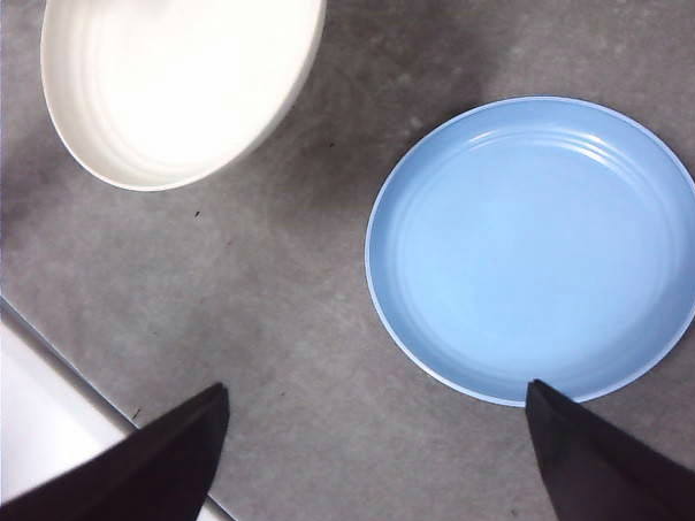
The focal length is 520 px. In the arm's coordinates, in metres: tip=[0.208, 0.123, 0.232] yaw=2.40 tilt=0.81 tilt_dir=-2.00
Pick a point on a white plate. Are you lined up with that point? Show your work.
White plate: pixel (174, 81)
Going straight down, the gripper lands at: (485, 454)
Gap right in the picture ≈ -0.154 m
Gap up in the picture ≈ 0.206 m
Picture right, in the arm's axes = (cos(yaw), sin(yaw)) = (cos(2.40), sin(2.40)) = (-0.737, 0.675)
Picture up, in the arm's axes = (-sin(yaw), cos(yaw)) = (-0.675, -0.737)
Move = gap right · picture right + gap up · picture up = -0.154 · (-0.737, 0.675) + 0.206 · (-0.675, -0.737) = (-0.026, -0.256) m
Goal = tip + move = (0.208, 0.123) + (-0.026, -0.256) = (0.182, -0.133) m
Distance to move = √((-0.026)² + (-0.256)²) = 0.257 m
Lined up (within 0.02 m)? 0.257 ≥ 0.02, so no
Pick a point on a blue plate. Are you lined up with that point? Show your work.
Blue plate: pixel (537, 246)
Going straight down, the gripper lands at: (485, 454)
Gap right in the picture ≈ 0.044 m
Gap up in the picture ≈ 0.124 m
Picture right, in the arm's axes = (cos(yaw), sin(yaw)) = (cos(2.40), sin(2.40)) = (-0.737, 0.675)
Picture up, in the arm's axes = (-sin(yaw), cos(yaw)) = (-0.675, -0.737)
Move = gap right · picture right + gap up · picture up = 0.044 · (-0.737, 0.675) + 0.124 · (-0.675, -0.737) = (-0.116, -0.062) m
Goal = tip + move = (0.208, 0.123) + (-0.116, -0.062) = (0.092, 0.061) m
Distance to move = √((-0.116)² + (-0.062)²) = 0.132 m
Lined up (within 0.02 m)? 0.132 ≥ 0.02, so no
